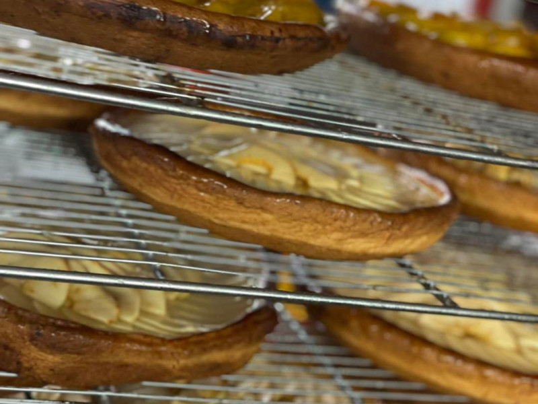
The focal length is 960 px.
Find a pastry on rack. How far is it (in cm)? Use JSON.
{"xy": [274, 186], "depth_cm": 31.5}
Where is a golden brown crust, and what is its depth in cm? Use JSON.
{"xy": [265, 207], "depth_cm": 29.3}
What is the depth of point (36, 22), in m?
0.25
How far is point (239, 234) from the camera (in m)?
0.30
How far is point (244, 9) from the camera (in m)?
0.28
